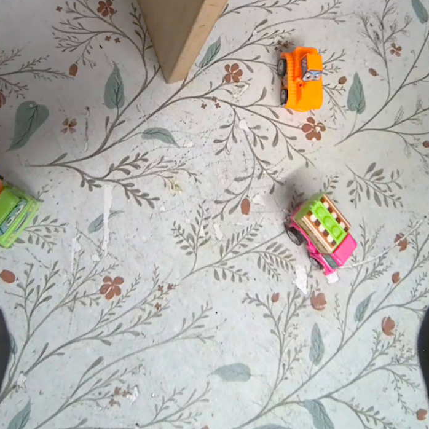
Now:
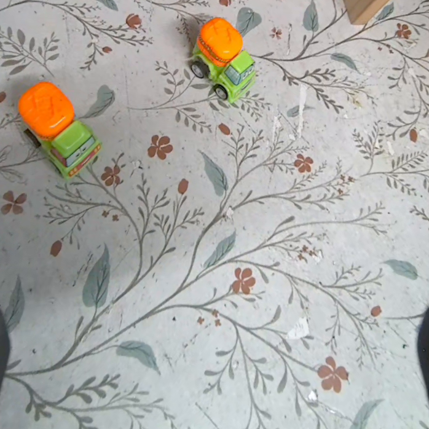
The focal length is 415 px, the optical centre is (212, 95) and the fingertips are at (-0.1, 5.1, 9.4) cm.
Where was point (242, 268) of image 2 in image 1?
out of view
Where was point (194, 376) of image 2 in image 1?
out of view
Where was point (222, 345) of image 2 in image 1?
out of view
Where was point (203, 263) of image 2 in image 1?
out of view
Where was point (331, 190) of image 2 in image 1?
[147, 309]
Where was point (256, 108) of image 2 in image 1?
[48, 235]
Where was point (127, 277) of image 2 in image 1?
out of view
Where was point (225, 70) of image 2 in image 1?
out of view
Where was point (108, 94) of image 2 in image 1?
out of view
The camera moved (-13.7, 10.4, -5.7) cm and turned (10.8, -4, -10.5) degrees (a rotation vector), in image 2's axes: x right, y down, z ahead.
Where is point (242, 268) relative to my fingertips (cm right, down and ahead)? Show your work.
Match in image 1: out of view, so can't triangulate
Estimated depth ≈ 26.3 cm
Right of the camera ≈ 1.9 cm
Down from the camera ≈ 10.3 cm
From the fingertips = (right, down, depth) - fingertips = (1.9, 10.3, 26.3) - (-0.1, 5.1, 9.4) = (2.0, 5.2, 16.9) cm
Would the fingertips close on that exact spot? no
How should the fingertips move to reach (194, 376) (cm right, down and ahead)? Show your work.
Match in image 1: out of view, so can't triangulate
Estimated depth ≈ 23.5 cm
Right of the camera ≈ -1.0 cm
Down from the camera ≈ 14.9 cm
From the fingertips = (right, down, depth) - fingertips = (-1.0, 14.9, 23.5) - (-0.1, 5.1, 9.4) = (-0.9, 9.8, 14.1) cm
Would the fingertips close on that exact spot? no
